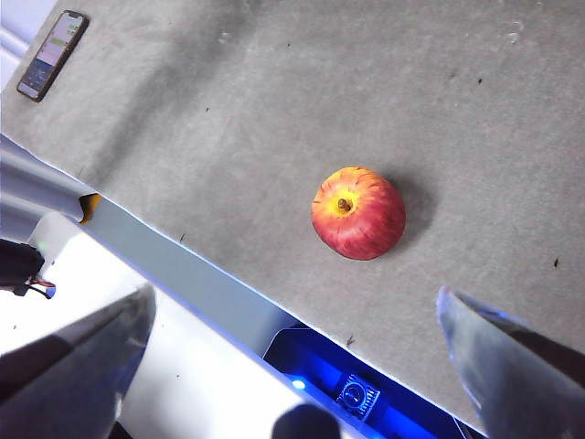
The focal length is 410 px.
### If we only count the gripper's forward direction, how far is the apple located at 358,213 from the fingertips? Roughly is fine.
16 cm

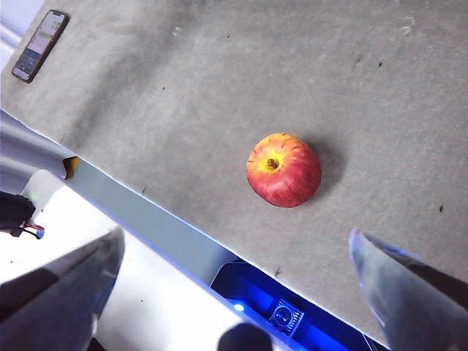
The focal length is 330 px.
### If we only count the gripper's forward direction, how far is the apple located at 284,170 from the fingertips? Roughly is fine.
17 cm

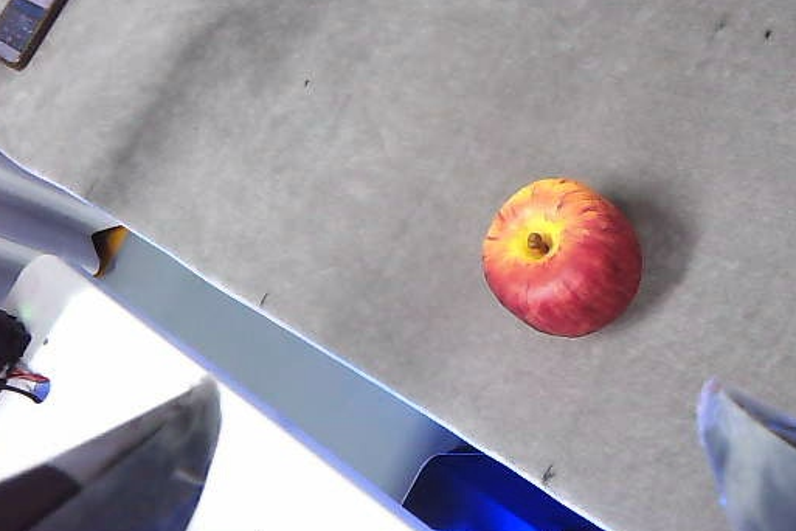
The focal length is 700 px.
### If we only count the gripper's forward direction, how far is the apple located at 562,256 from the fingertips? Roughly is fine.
17 cm

